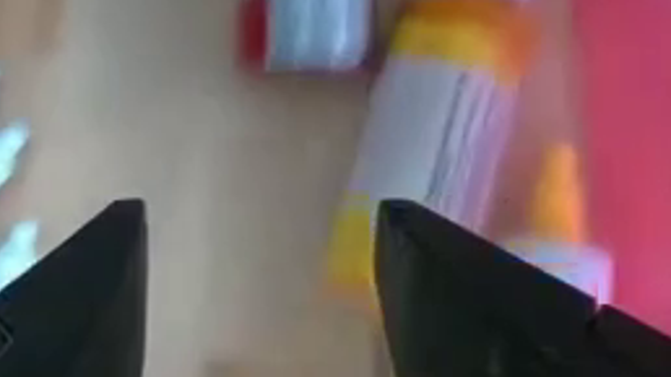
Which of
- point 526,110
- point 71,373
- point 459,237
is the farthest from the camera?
point 526,110

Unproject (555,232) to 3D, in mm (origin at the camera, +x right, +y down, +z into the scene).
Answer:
(49, 9, 205)

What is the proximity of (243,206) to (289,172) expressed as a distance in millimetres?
15

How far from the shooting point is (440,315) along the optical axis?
8.9cm

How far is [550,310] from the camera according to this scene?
8.0 cm

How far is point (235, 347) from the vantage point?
0.219 meters

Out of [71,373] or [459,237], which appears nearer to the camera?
[71,373]

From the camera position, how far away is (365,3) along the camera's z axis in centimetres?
20.7

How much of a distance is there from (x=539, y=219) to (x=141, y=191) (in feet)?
0.325

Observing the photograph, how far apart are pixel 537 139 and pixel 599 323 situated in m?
0.162

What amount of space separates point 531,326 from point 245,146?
158mm

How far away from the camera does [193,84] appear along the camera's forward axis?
22.8cm

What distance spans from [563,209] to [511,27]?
0.146 feet

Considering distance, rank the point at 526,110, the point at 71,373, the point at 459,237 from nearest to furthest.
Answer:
the point at 71,373 → the point at 459,237 → the point at 526,110

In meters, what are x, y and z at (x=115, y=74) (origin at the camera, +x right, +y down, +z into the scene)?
(-0.061, -0.031, 0.227)

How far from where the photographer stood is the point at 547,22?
240 mm

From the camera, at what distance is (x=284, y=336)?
221mm

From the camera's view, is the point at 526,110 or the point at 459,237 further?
the point at 526,110

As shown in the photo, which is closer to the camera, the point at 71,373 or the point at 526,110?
the point at 71,373

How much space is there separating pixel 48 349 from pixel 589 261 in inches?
6.26

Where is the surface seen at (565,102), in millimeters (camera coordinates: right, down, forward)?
(60, -23, 237)

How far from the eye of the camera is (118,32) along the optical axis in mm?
228

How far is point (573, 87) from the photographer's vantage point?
0.238m
